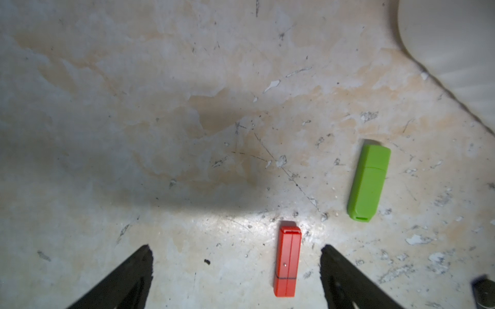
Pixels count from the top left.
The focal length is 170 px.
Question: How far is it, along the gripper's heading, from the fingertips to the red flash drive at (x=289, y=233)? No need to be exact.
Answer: Along the tool axis, the red flash drive at (x=289, y=233) sits beyond the tool tip by 3 cm.

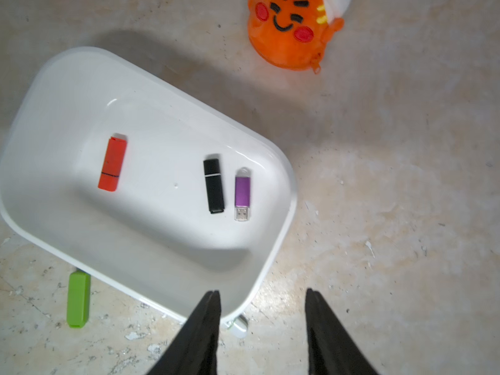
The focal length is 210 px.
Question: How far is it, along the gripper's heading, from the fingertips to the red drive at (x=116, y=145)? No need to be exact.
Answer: Along the tool axis, the red drive at (x=116, y=145) sits beyond the tool tip by 17 cm.

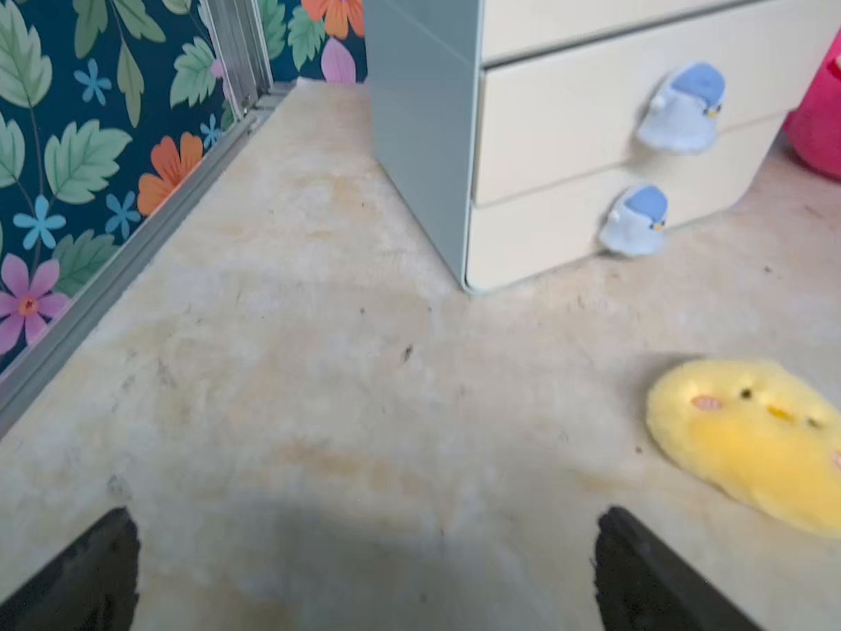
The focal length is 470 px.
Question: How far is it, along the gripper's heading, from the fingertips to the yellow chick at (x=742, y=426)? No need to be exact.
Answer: Along the tool axis, the yellow chick at (x=742, y=426) sits beyond the tool tip by 5 cm.

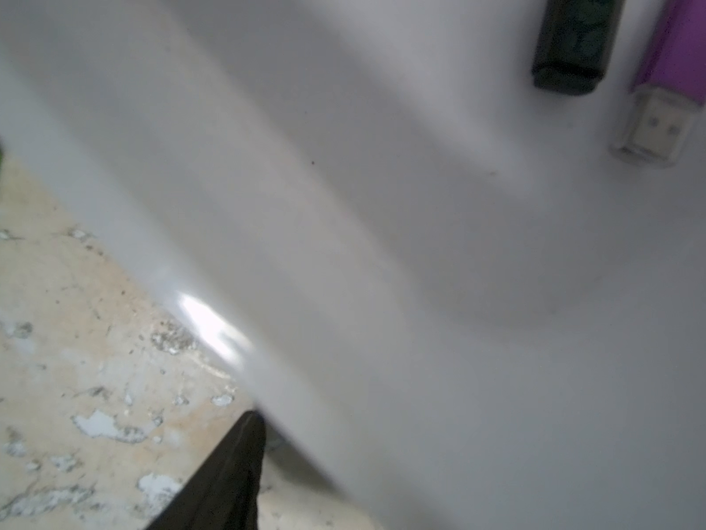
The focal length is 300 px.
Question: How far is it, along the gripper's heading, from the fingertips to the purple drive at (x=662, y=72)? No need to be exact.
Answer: Along the tool axis, the purple drive at (x=662, y=72) sits beyond the tool tip by 2 cm.

